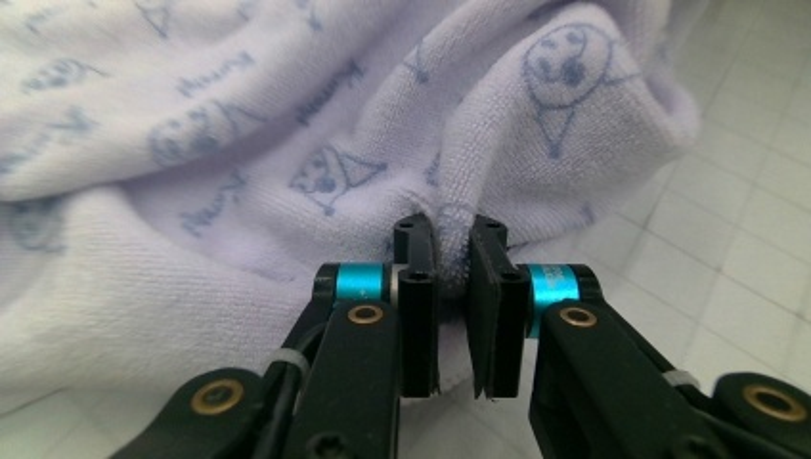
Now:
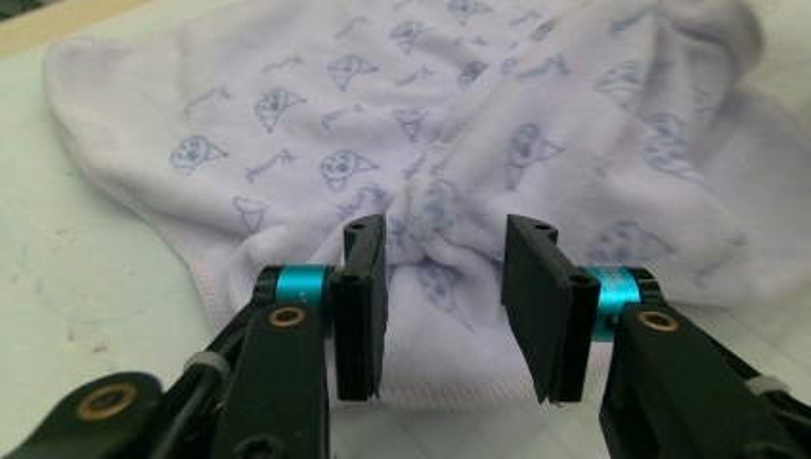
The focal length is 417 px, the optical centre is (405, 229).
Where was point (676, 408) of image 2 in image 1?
on the gripper
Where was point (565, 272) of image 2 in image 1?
on the gripper
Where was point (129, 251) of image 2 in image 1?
out of view
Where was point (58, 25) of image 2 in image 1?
out of view
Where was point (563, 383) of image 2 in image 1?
on the gripper
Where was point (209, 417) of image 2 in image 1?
on the gripper
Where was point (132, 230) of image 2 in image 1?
out of view
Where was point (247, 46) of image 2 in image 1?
out of view
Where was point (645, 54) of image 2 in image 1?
out of view
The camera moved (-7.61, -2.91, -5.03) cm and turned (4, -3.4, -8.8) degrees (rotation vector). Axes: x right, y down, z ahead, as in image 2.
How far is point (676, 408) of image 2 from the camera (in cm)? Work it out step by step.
Match in image 1: it moves with the camera, so can't triangulate
Depth by eye ≈ 5.3 cm
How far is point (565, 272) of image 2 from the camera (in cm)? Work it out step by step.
Match in image 1: it moves with the camera, so can't triangulate
Depth by eye ≈ 7.9 cm
